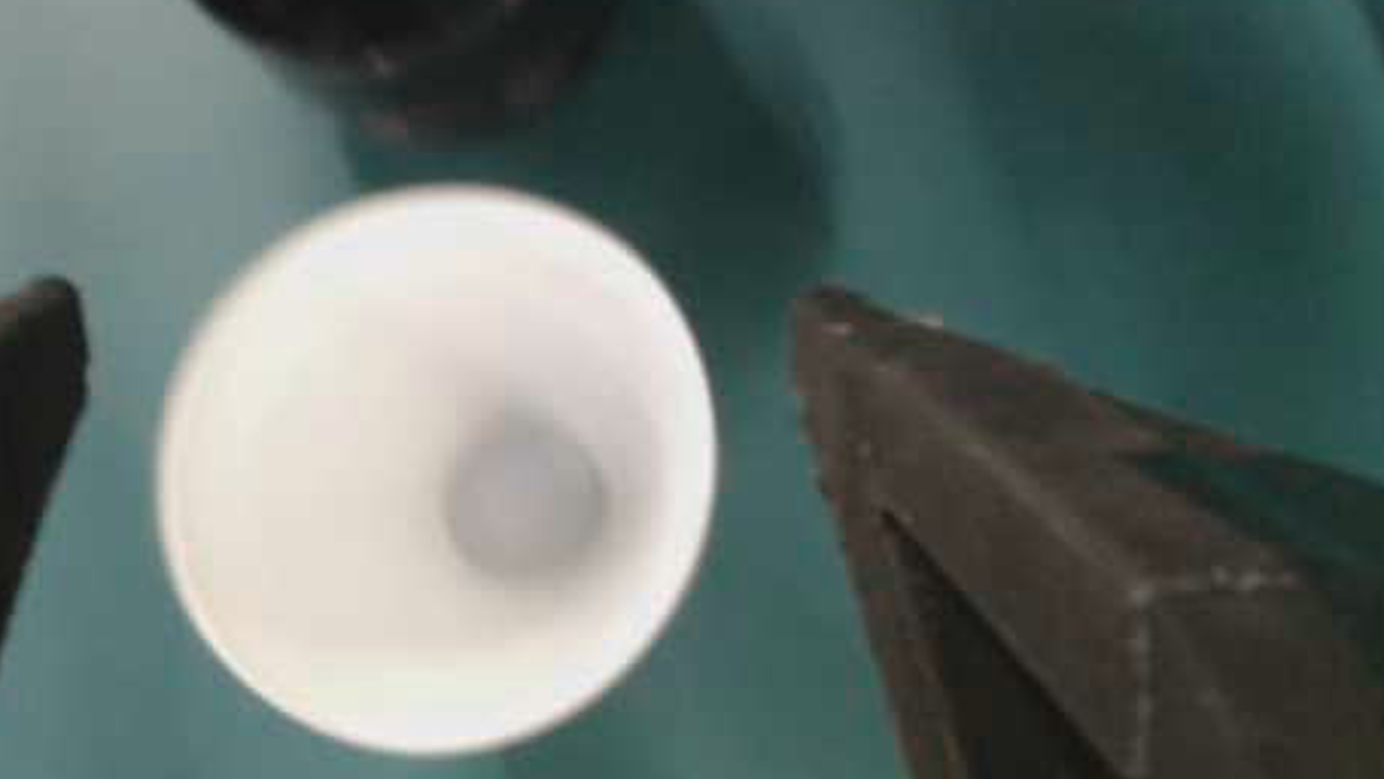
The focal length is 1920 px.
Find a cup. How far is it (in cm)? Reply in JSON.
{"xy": [439, 418], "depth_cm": 33.3}
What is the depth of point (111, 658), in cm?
34.9
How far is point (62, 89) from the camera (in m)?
0.37
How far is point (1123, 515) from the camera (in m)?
0.08
